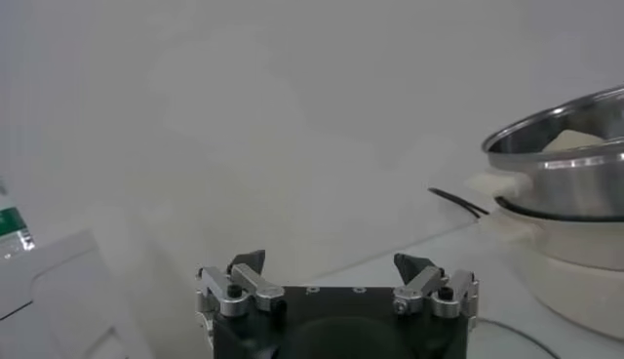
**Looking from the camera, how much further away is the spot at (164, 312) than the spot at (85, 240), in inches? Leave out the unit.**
7.6

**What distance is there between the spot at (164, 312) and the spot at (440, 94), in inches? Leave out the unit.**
32.2

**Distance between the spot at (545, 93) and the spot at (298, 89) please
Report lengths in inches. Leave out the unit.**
20.1

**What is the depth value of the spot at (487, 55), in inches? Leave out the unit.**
25.4

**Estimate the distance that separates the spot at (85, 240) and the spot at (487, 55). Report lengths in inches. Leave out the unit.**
34.0

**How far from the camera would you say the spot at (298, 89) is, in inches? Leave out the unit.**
26.4

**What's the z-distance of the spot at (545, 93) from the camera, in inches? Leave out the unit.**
25.9

